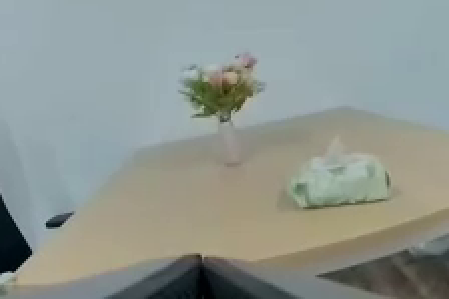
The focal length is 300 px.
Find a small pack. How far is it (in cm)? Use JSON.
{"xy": [341, 183], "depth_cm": 46.4}
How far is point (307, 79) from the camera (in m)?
1.341
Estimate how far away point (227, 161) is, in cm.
85.0
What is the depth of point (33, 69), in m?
1.354
